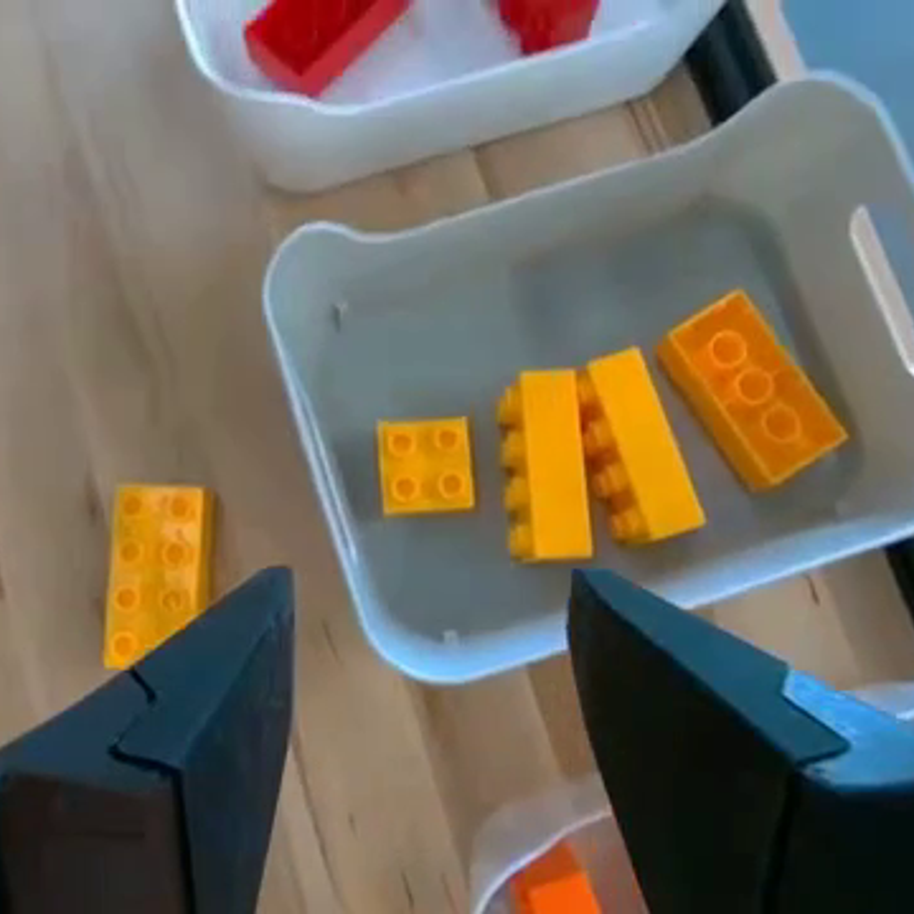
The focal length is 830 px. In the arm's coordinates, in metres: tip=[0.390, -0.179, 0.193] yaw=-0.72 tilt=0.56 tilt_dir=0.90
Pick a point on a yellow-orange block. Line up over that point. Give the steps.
Yellow-orange block: at (757, 402)
Where the gripper would land: (408, 616)
Gap right in the picture ≈ 0.122 m
Gap up in the picture ≈ 0.074 m
Picture right, in the arm's axes = (cos(yaw), sin(yaw)) = (cos(-0.72), sin(-0.72)) = (0.752, -0.659)
Picture up, in the arm's axes = (-sin(yaw), cos(yaw)) = (0.659, 0.752)
Move = gap right × picture right + gap up × picture up = 0.122 × (0.752, -0.659) + 0.074 × (0.659, 0.752) = (0.141, -0.025) m
Target = tip + move = (0.390, -0.179) + (0.141, -0.025) = (0.531, -0.204) m
Distance to move = √(0.141² + (-0.025)²) = 0.143 m
Already lined up (within 0.02 m)? 0.143 ≥ 0.02, so no
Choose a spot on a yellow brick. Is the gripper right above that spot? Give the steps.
Yellow brick: at (643, 491)
Where the gripper would land: (408, 616)
Gap right in the picture ≈ 0.077 m
Gap up in the picture ≈ 0.041 m
Picture right, in the arm's axes = (cos(yaw), sin(yaw)) = (cos(-0.72), sin(-0.72)) = (0.752, -0.659)
Picture up, in the arm's axes = (-sin(yaw), cos(yaw)) = (0.659, 0.752)
Move = gap right × picture right + gap up × picture up = 0.077 × (0.752, -0.659) + 0.041 × (0.659, 0.752) = (0.085, -0.020) m
Target = tip + move = (0.390, -0.179) + (0.085, -0.020) = (0.475, -0.199) m
Distance to move = √(0.085² + (-0.020)²) = 0.087 m
Lined up (within 0.02 m)? 0.087 ≥ 0.02, so no
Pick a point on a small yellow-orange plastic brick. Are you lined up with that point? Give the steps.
Small yellow-orange plastic brick: at (425, 445)
Where the gripper would land: (408, 616)
Gap right in the picture ≈ 0.005 m
Gap up in the picture ≈ 0.059 m
Picture right, in the arm's axes = (cos(yaw), sin(yaw)) = (cos(-0.72), sin(-0.72)) = (0.752, -0.659)
Picture up, in the arm's axes = (-sin(yaw), cos(yaw)) = (0.659, 0.752)
Move = gap right × picture right + gap up × picture up = 0.005 × (0.752, -0.659) + 0.059 × (0.659, 0.752) = (0.043, 0.041) m
Target = tip + move = (0.390, -0.179) + (0.043, 0.041) = (0.433, -0.138) m
Distance to move = √(0.043² + 0.041²) = 0.059 m
Lined up (within 0.02 m)? 0.059 ≥ 0.02, so no
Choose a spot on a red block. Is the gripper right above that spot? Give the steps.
Red block: at (305, 41)
Where the gripper would land: (408, 616)
Gap right in the picture ≈ -0.039 m
Gap up in the picture ≈ 0.222 m
Picture right, in the arm's axes = (cos(yaw), sin(yaw)) = (cos(-0.72), sin(-0.72)) = (0.752, -0.659)
Picture up, in the arm's axes = (-sin(yaw), cos(yaw)) = (0.659, 0.752)
Move = gap right × picture right + gap up × picture up = -0.039 × (0.752, -0.659) + 0.222 × (0.659, 0.752) = (0.117, 0.193) m
Target = tip + move = (0.390, -0.179) + (0.117, 0.193) = (0.507, 0.014) m
Distance to move = √(0.117² + 0.193²) = 0.226 m
Lined up (within 0.02 m)? 0.226 ≥ 0.02, so no
